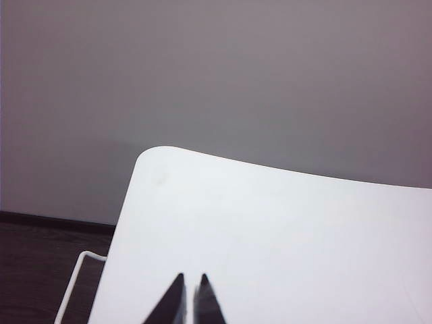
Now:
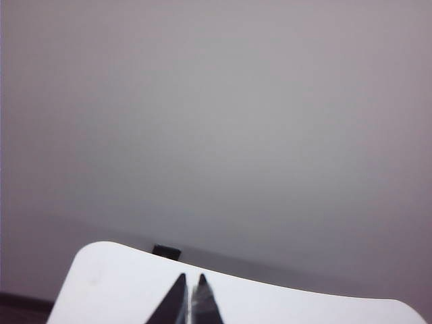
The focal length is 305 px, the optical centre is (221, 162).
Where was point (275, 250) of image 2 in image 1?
[344, 157]
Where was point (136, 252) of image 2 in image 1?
[197, 154]
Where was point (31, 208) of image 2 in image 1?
[90, 136]
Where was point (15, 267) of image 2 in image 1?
[87, 196]
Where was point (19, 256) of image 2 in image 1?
[89, 185]
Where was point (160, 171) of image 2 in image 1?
[210, 80]
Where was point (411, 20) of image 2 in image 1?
out of view
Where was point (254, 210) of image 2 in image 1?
[319, 113]
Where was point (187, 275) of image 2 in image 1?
[255, 172]
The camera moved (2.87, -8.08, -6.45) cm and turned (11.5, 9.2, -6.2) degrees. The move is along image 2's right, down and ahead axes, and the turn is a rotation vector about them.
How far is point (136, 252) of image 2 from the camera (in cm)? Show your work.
Same point in image 1: (197, 154)
Lens distortion: small
Corrected for the turn = (197, 154) rotated by (-11.5, -9.2, 6.2) degrees = (144, 211)
Disparity in y = 211 - 252 = -41 px
Pixels from centre = 211 - 162 = 49 px
Depth = (focal length × move down - pixels from centre × move ahead) / disparity = (305 × (-8.08) - 49 × (-6.45)) / (-41) = (-2464.4 - (-316.05)) / (-41) = -2148.35 / (-41) = 52.4 cm
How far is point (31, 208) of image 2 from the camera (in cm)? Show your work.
Same point in image 1: (90, 136)
Lens distortion: small
Corrected for the turn = (90, 136) rotated by (-11.5, -9.2, 6.2) degrees = (28, 180)
Disparity in y = 180 - 208 = -28 px
Pixels from centre = 180 - 162 = 18 px
Depth = (focal length × move down - pixels from centre × move ahead) / disparity = (305 × (-8.08) - 18 × (-6.45)) / (-28) = (-2464.4 - (-116.1)) / (-28) = -2348.3 / (-28) = 83.9 cm
